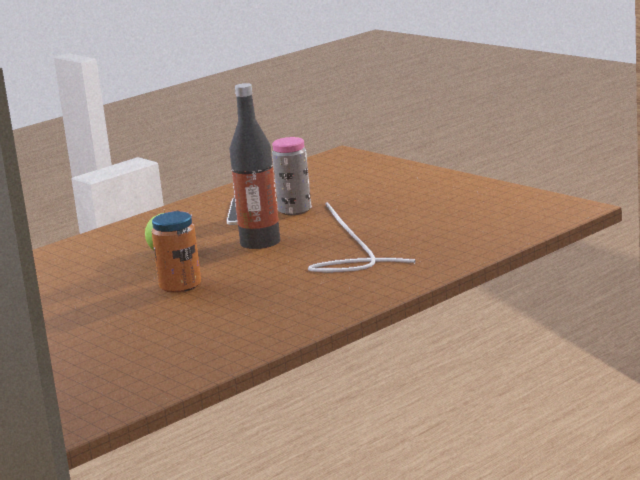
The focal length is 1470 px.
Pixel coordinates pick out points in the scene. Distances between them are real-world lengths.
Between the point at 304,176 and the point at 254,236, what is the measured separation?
21.2cm

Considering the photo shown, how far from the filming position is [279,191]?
2862 mm

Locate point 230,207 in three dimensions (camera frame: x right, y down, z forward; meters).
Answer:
(-0.179, -0.065, 2.931)

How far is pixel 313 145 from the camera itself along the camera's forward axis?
6.721 m

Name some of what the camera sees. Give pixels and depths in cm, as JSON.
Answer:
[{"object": "jar", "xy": [175, 252], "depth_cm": 250.4}]

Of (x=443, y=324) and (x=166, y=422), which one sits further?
(x=443, y=324)

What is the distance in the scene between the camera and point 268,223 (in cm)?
269.8

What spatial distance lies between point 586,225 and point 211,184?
373.4 centimetres

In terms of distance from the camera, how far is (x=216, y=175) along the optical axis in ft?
21.031

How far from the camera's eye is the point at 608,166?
6.031m

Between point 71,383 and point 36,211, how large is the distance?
158.76 inches

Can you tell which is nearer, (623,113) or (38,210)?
(38,210)

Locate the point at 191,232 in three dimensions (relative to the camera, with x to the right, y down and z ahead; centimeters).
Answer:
(-22.0, -1.3, 251.3)

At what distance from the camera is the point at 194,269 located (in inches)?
99.68

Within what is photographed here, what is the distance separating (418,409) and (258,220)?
155.1 cm

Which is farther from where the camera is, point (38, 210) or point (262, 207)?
point (38, 210)

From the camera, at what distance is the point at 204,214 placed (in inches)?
115.28

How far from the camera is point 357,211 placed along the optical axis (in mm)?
2860
